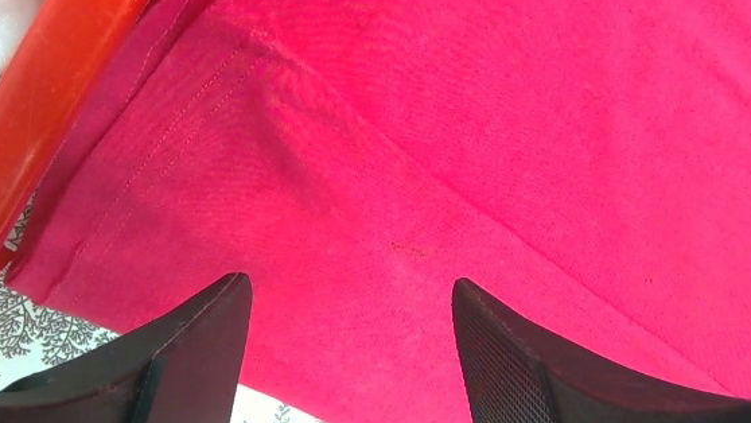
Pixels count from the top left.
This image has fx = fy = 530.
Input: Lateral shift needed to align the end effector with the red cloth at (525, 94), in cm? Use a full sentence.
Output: Taken left-right from the claw, the red cloth at (525, 94) is located 6.7 cm to the right.
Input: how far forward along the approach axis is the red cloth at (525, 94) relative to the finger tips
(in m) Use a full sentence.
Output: The fingertips would draw level with the red cloth at (525, 94) after a forward move of 0.086 m.
